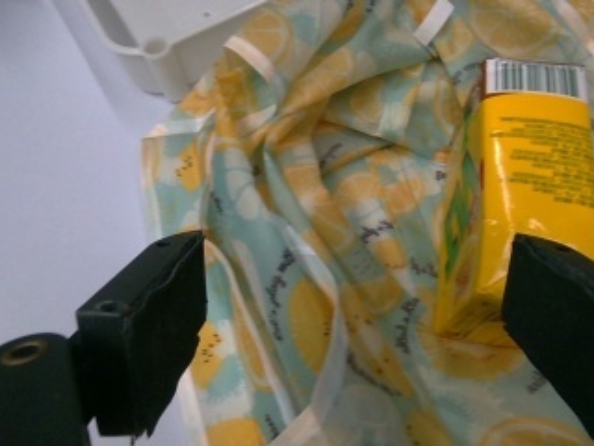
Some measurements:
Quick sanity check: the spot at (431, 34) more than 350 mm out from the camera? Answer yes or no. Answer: no
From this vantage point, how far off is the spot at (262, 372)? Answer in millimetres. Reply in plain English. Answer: The spot at (262, 372) sits 161 mm from the camera.
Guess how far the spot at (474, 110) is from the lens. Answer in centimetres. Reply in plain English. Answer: The estimated depth of the spot at (474, 110) from the camera is 16.9 cm.
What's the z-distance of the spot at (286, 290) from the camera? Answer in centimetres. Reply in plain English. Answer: The spot at (286, 290) is at a depth of 13.7 cm.
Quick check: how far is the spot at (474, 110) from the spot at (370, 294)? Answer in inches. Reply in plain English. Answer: From the spot at (474, 110) to the spot at (370, 294) it is 3.6 in.
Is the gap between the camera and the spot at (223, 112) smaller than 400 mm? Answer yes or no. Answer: yes
